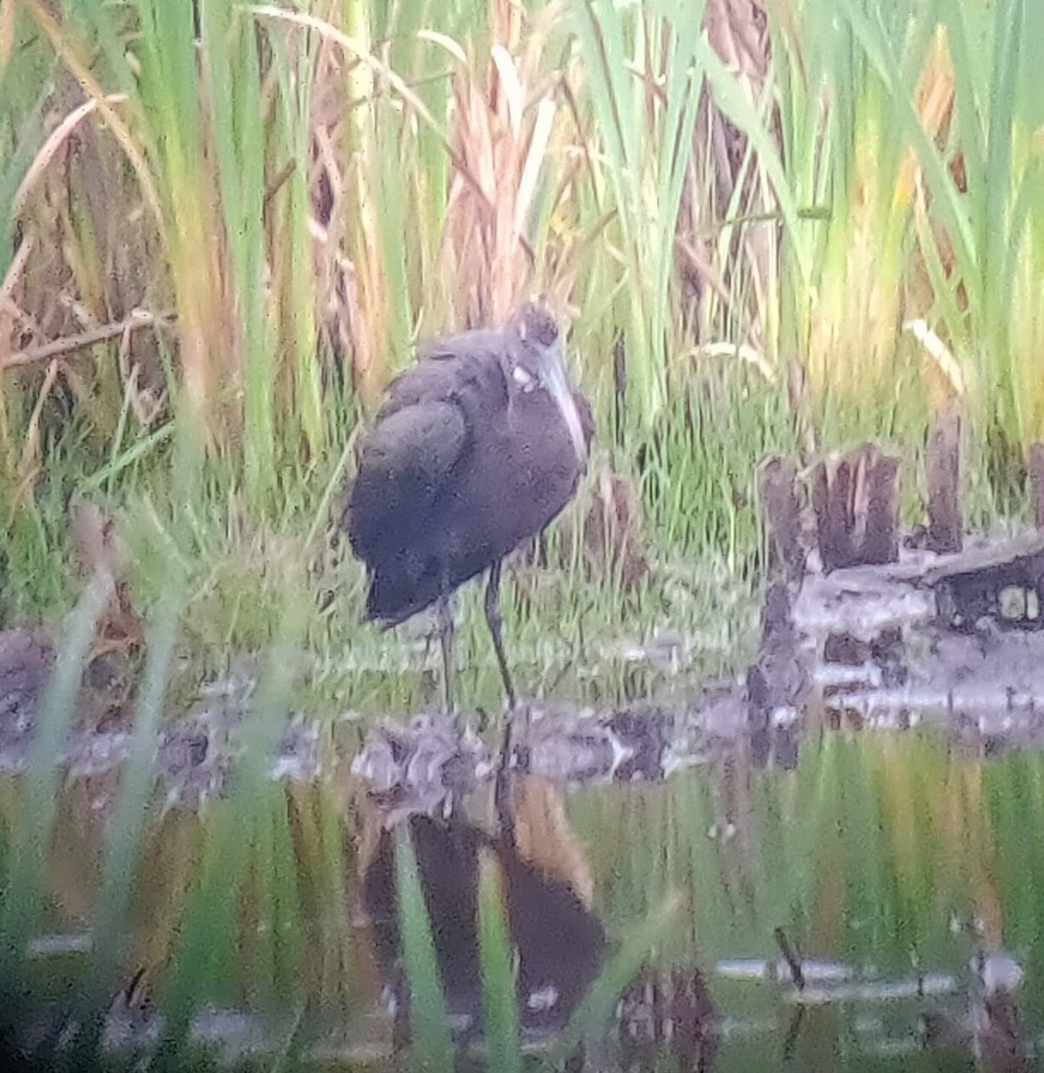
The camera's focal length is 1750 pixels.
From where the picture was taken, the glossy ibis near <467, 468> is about 176 cm away.
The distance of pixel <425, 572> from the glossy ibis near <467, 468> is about 11 cm.
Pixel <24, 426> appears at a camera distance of 178 cm.
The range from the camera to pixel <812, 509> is 175 cm.
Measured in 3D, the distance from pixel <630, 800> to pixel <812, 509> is 35 cm.
